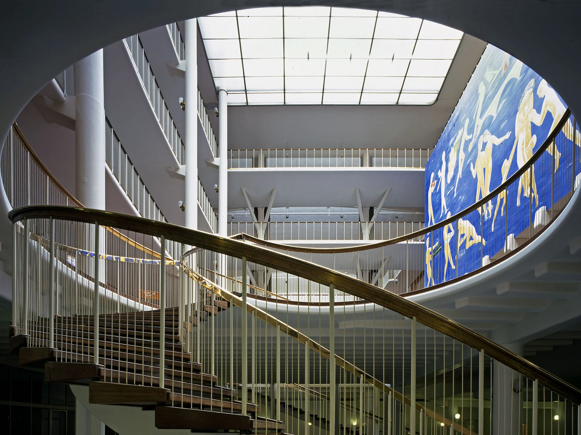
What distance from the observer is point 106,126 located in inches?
439

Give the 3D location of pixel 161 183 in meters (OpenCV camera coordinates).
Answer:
(-3.26, -0.86, 14.74)

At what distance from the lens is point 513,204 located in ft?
27.4

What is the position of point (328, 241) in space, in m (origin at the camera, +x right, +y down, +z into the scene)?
(1.13, 0.72, 17.03)

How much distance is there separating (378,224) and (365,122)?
395 cm

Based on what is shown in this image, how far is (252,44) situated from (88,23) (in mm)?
12993

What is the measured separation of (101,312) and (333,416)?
4.84 meters

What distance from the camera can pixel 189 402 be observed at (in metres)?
3.73

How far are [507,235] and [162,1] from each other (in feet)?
22.9

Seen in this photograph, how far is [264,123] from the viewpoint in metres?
19.2

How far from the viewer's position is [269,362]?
967 cm

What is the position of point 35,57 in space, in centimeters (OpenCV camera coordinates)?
(-135, -85, 310)

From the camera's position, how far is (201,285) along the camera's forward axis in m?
6.89

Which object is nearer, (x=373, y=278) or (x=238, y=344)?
(x=238, y=344)

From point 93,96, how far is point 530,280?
562 centimetres

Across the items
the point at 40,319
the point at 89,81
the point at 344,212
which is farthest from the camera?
the point at 344,212

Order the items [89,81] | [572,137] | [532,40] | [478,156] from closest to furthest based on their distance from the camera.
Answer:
1. [532,40]
2. [572,137]
3. [89,81]
4. [478,156]

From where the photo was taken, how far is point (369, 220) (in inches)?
808

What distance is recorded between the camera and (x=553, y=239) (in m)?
5.07

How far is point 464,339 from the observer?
3.65 metres

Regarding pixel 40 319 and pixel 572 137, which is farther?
pixel 572 137

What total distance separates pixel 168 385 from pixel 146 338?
172cm

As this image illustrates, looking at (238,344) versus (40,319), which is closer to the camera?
(40,319)
